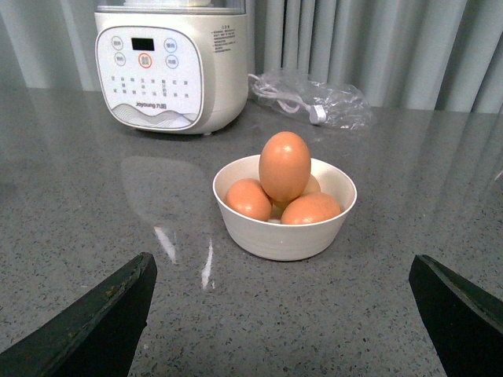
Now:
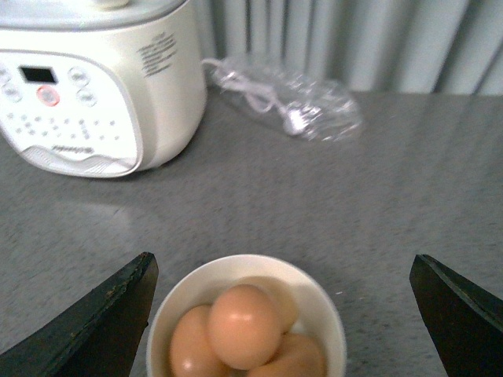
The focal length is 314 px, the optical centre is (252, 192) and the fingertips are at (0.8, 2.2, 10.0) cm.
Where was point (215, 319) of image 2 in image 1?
[263, 158]
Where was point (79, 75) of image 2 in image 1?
[171, 44]
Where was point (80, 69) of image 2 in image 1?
[173, 39]
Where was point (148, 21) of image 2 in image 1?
[220, 14]
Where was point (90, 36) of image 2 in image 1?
[183, 17]
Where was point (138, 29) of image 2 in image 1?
[214, 17]
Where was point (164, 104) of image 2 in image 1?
[222, 78]
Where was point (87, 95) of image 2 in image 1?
[173, 59]
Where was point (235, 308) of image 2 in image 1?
[279, 145]
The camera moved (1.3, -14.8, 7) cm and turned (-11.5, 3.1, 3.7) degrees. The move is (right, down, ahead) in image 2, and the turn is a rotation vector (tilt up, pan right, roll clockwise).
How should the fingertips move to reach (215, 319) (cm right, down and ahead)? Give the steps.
Same point in image 1: (263, 158)
Lens distortion: small
Corrected for the turn = (263, 158) rotated by (11.5, -3.1, -3.7) degrees = (242, 92)
Disparity in y = 92 - 319 = -227 px
Pixels from centre = 92 - 192 = -100 px
Depth = (focal length × move down - pixels from centre × move ahead) / disparity = (314 × (-14.8) - (-100) × 7) / (-227) = (-4647.2 - (-700)) / (-227) = -3947.2 / (-227) = 17.4 cm
Right of the camera = (x - centre x) × depth / focal length = (215 - 252) × 17.4 / 314 = -2.1 cm
Down from the camera = (y - centre y) × depth / focal length = (319 - 192) × 17.4 / 314 = 7.0 cm
From the fingertips = (right, down, depth) - fingertips = (-2.1, 7.0, 17.4) - (0.8, 2.2, 10.0) = (-2.9, 4.8, 7.4) cm
Between the fingers? no
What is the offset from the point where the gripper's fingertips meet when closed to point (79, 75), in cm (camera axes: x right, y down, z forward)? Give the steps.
Same point in image 1: (171, 44)
Lens distortion: small
Corrected for the turn = (171, 44) rotated by (11.5, -3.1, -3.7) degrees = (128, -39)
Disparity in y = -39 - 75 = -114 px
Pixels from centre = -39 - 192 = -231 px
Depth = (focal length × move down - pixels from centre × move ahead) / disparity = (314 × (-14.8) - (-231) × 7) / (-114) = (-4647.2 - (-1617)) / (-114) = -3030.2 / (-114) = 26.6 cm
Right of the camera ≈ -14.8 cm
Down from the camera ≈ -10.0 cm
From the fingertips = (right, down, depth) - fingertips = (-14.8, -10.0, 26.6) - (0.8, 2.2, 10.0) = (-15.6, -12.2, 16.6) cm
Between the fingers? no
